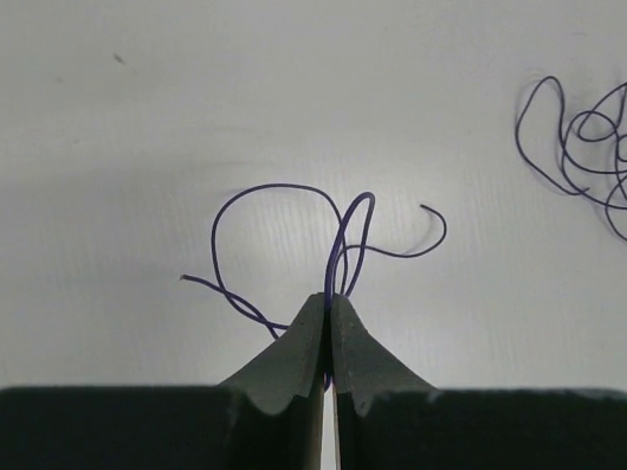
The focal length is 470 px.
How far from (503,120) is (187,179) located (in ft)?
0.683

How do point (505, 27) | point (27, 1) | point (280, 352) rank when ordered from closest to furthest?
1. point (280, 352)
2. point (27, 1)
3. point (505, 27)

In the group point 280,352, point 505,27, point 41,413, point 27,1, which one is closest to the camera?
point 41,413

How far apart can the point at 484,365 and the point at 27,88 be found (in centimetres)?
32.2

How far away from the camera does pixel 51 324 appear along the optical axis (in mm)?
259

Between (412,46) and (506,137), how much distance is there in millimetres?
88

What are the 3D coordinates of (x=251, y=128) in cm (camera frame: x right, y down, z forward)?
(-3.6, -6.2, 27.7)

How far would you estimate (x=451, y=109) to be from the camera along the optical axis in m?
0.300

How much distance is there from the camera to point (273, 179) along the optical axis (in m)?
0.280

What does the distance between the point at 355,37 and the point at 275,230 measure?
128 millimetres

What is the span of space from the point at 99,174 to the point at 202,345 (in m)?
0.112

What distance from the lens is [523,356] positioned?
31.6 centimetres

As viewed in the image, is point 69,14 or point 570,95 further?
point 570,95

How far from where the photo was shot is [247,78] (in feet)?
0.904

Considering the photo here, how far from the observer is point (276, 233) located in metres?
0.281

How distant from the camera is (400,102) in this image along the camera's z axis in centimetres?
29.3

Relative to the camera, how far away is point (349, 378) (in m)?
0.080

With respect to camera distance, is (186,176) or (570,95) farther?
(570,95)

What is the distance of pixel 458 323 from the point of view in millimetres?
306

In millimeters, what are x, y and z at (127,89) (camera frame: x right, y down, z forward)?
(-103, -81, 263)

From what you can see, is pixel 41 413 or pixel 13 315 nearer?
pixel 41 413

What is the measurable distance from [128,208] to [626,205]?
33.9 cm

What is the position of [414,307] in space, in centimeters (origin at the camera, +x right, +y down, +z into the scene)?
(6.6, 4.7, 29.9)
